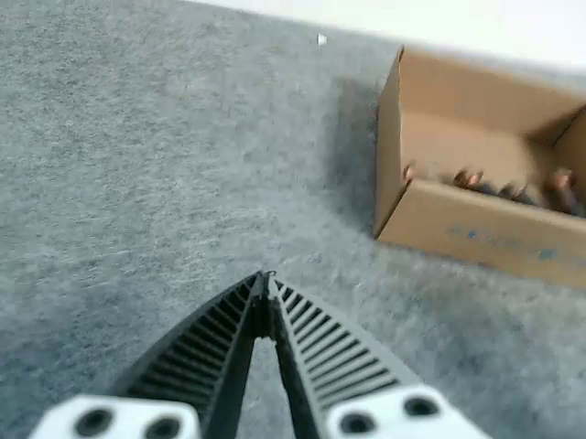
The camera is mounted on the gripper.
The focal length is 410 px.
> Say the depth of pixel (489, 335).
A) 0.219 m B) 0.384 m
A)
> Say the depth of the box at (485, 241).
A) 0.230 m B) 0.446 m
A)
> Say the depth of pixel (84, 73).
A) 0.102 m B) 0.296 m C) 0.174 m
B)
